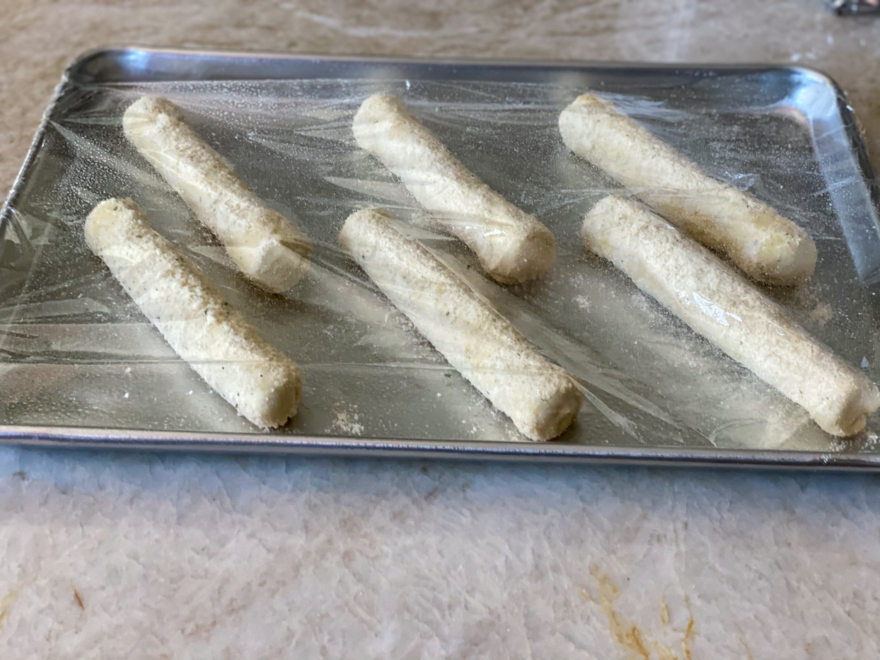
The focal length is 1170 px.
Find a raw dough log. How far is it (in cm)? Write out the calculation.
Location: (689, 194)
Edge pixels: (564, 110), (811, 274)
Span in pixels = √((811 − 564)² + (274 − 110)²) = 296 px
True span ≈ 16.5 cm
Distance = focal length × true span ÷ span in pixels = 1170 × 16.5 ÷ 296 = 65.2 cm
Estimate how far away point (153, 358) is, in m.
0.591
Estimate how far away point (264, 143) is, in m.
0.687
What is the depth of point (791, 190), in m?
0.675
